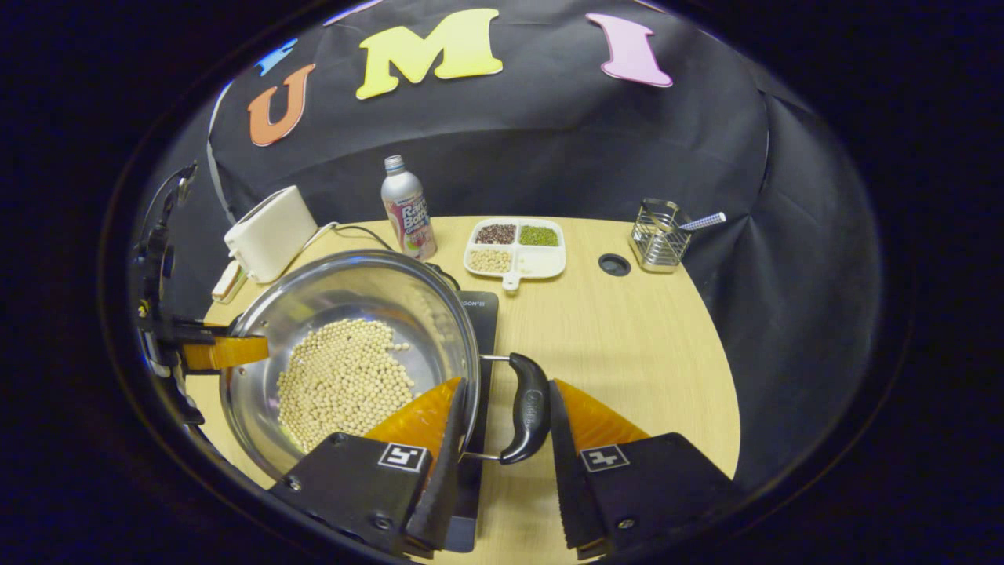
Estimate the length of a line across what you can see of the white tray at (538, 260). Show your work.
Actual span ≈ 16.2 cm
Edges: (464, 252), (565, 256)
Span in the image = √((565 - 464)² + (256 - 252)²) = 101 px
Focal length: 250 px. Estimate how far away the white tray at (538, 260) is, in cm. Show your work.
Distance = focal length × actual span / span in the image = 250 × 16.2 / 101 = 40.1 cm
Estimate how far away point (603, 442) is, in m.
0.073
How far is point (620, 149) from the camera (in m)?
0.437
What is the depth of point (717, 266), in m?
0.600
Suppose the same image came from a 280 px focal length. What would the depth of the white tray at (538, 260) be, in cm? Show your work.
Distance = focal length × actual span / span in the image = 280 × 16.2 / 101 = 44.9 cm
